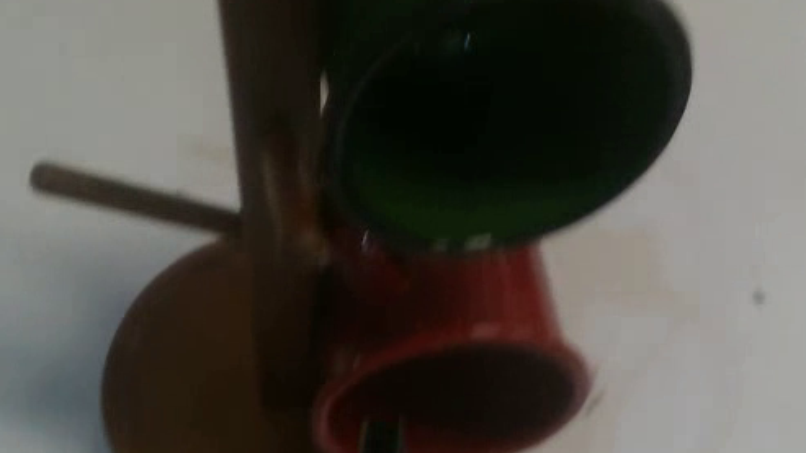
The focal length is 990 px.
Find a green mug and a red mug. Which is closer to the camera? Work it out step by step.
Green mug: at (509, 77), depth ≈ 26.5 cm
Red mug: at (443, 345), depth ≈ 29.8 cm
Depths: 26.5 < 29.8
Closer: green mug
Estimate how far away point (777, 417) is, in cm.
43.6
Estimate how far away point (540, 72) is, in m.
0.259
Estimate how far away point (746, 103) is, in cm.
52.9
